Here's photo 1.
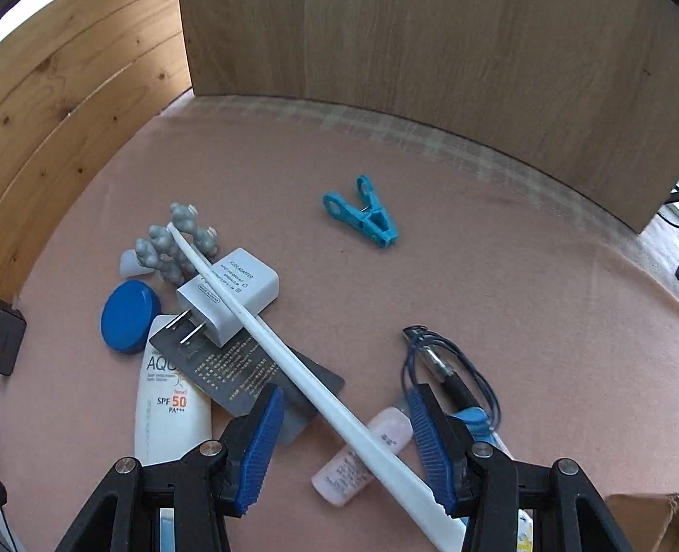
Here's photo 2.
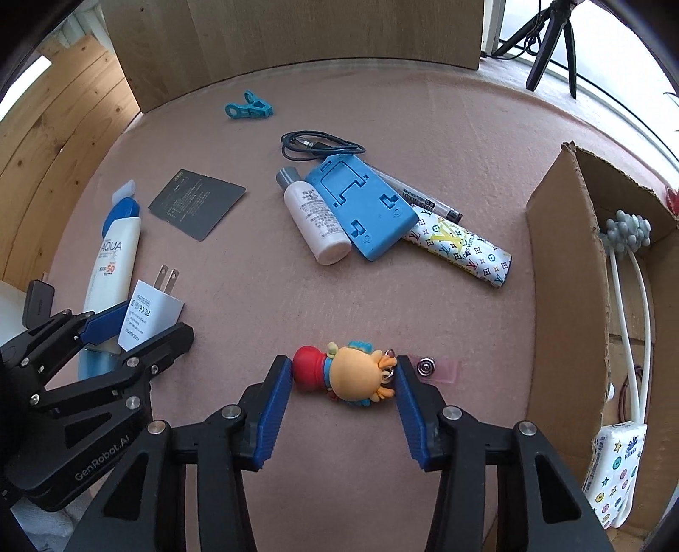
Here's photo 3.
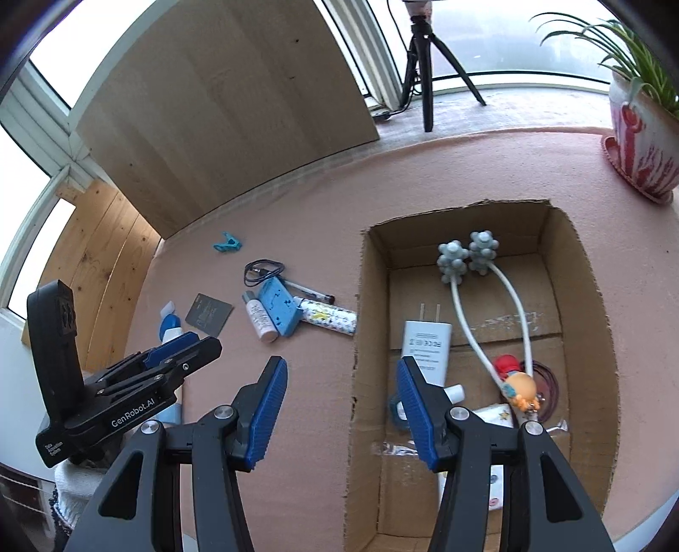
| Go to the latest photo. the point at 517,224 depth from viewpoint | 0.18 meters |
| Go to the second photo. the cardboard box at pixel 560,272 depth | 0.10 meters |
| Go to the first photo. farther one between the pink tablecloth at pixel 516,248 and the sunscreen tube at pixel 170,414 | the pink tablecloth |
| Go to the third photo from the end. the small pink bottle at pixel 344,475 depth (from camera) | 0.11 meters |
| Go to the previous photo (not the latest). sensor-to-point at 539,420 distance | 0.09 meters |
